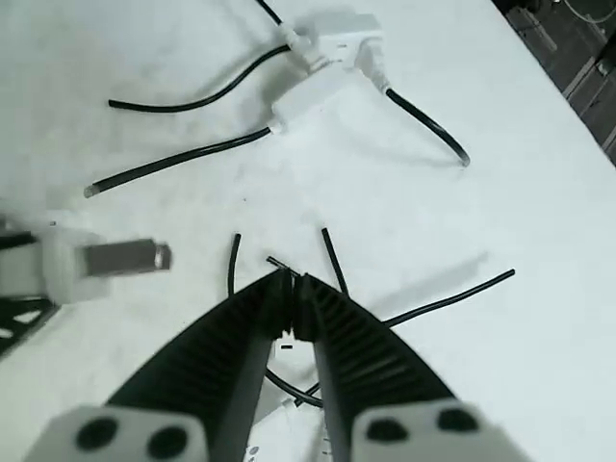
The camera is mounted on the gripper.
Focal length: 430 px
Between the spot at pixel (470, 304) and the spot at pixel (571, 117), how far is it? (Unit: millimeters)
approx 209 millimeters
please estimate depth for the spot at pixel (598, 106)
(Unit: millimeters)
That's 1420 millimeters.
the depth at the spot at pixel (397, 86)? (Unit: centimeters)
The camera is 32.8 centimeters from the spot at pixel (397, 86).
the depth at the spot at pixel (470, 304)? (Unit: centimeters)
That's 32.4 centimeters.
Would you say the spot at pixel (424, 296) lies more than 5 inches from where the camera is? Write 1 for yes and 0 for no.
1
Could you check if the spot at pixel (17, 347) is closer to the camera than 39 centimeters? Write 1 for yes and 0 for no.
1
